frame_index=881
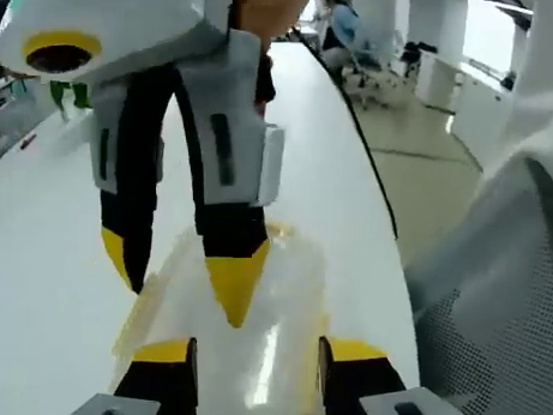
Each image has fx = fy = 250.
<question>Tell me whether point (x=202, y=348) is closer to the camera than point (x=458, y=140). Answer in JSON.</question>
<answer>{"estimate": true}</answer>
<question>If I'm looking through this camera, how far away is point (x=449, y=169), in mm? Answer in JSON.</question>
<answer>{"estimate_mm": 1881}</answer>
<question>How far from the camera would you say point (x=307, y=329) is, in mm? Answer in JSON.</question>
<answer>{"estimate_mm": 194}</answer>
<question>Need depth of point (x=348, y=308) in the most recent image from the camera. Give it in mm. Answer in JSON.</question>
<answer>{"estimate_mm": 208}</answer>
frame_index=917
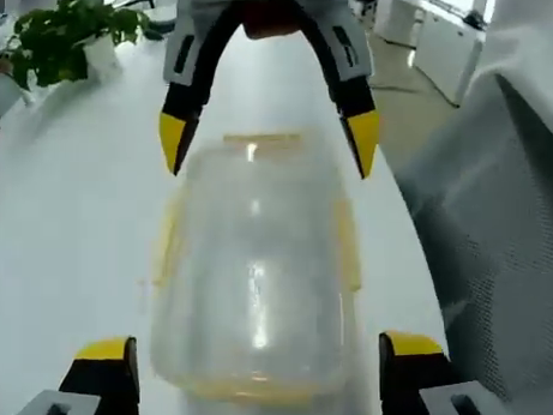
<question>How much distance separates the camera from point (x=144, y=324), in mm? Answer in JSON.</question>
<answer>{"estimate_mm": 176}</answer>
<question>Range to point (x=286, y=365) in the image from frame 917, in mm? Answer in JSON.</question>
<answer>{"estimate_mm": 164}</answer>
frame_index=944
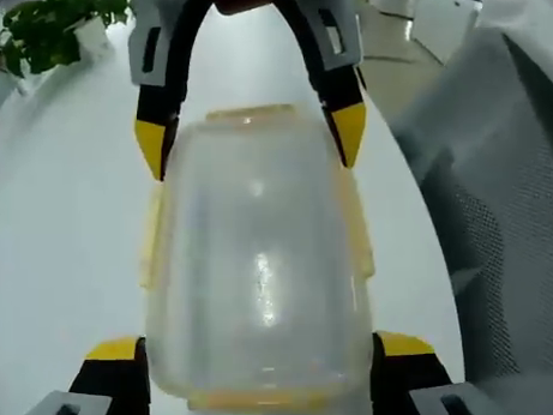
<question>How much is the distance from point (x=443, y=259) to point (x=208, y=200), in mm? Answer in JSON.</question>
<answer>{"estimate_mm": 203}</answer>
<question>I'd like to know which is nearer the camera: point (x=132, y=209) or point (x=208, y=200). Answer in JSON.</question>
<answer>{"estimate": "point (x=208, y=200)"}</answer>
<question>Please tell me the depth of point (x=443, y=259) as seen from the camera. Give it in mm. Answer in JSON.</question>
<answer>{"estimate_mm": 186}</answer>
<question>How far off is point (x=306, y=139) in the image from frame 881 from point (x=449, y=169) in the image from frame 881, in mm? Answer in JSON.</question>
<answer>{"estimate_mm": 2104}</answer>
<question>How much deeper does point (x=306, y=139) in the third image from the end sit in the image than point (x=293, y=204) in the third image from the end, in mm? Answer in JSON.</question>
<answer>{"estimate_mm": 117}</answer>
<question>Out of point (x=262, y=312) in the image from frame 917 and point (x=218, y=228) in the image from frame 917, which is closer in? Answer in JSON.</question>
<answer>{"estimate": "point (x=262, y=312) in the image from frame 917"}</answer>
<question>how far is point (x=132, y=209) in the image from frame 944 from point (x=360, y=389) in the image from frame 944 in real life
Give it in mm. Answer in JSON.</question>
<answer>{"estimate_mm": 250}</answer>
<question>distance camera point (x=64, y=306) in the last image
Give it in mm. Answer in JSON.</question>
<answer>{"estimate_mm": 168}</answer>
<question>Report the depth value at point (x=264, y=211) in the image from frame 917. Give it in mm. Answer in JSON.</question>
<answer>{"estimate_mm": 242}</answer>
